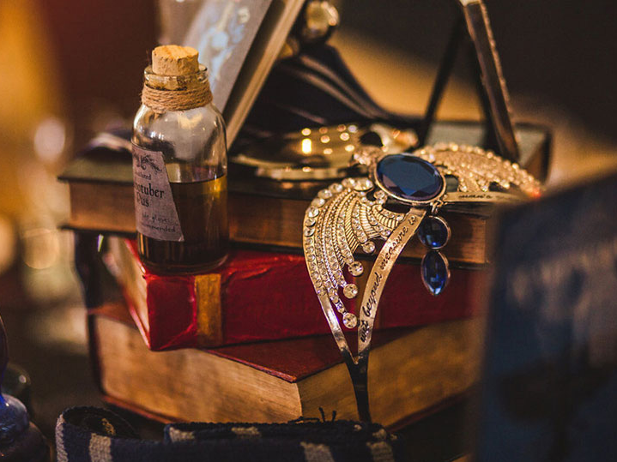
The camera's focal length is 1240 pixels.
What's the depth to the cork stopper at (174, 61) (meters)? ~0.554 meters
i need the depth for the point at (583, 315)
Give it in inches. ~17.9 inches
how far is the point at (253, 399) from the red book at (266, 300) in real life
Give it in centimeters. ~4.9 centimeters
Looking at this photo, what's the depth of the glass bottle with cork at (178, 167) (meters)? ~0.577 meters
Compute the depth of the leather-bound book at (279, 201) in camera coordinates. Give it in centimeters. ~61.4 centimeters
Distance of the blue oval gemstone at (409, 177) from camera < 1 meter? yes
